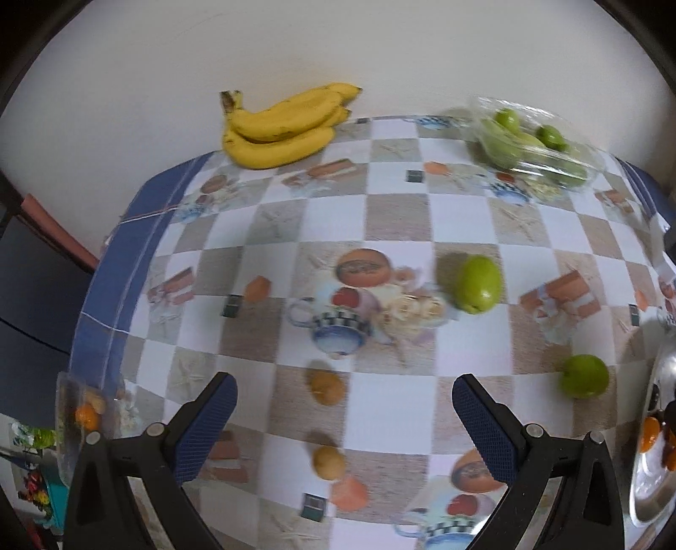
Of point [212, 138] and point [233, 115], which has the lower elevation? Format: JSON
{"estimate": "point [212, 138]"}
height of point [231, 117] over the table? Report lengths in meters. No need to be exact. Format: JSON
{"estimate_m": 0.08}
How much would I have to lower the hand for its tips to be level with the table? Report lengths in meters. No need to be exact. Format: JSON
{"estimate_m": 0.07}
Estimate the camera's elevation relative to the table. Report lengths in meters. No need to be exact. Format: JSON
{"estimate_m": 0.20}
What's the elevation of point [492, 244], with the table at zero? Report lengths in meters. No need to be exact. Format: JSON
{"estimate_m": 0.00}
